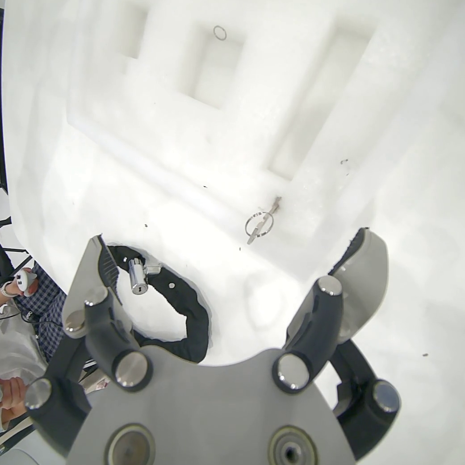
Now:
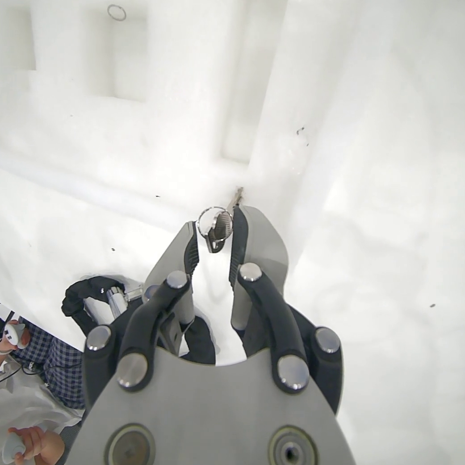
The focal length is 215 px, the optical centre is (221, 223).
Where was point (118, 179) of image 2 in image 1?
[175, 165]
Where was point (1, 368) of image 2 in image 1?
[0, 309]
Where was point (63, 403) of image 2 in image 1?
[45, 359]
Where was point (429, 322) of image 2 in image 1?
[420, 371]
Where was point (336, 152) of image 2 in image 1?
[369, 189]
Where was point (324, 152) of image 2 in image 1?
[359, 187]
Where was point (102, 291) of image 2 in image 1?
[125, 259]
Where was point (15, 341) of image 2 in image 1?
[23, 288]
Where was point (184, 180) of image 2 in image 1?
[232, 179]
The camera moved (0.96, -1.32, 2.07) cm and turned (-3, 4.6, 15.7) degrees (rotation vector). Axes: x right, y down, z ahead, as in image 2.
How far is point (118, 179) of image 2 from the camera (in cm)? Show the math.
Same point in image 1: (175, 165)
Lens distortion: small
Corrected for the turn = (175, 165) rotated by (3, -4.6, -15.7) degrees = (140, 169)
Shift in x = 140 − 118 = 22 px
Pixels from centre = 140 − 221 = -81 px
Depth = (focal length × move right − pixels from centre × move ahead) / shift = (215 × 0.96 − (-81) × 2.07) / 22 = (206.4 − (-167.67)) / 22 = 374.07 / 22 = 17.0 cm
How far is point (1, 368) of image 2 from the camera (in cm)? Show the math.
Same point in image 1: (0, 309)
Lens distortion: too large to triangulate
Depth by eye ≈ 67.4 cm
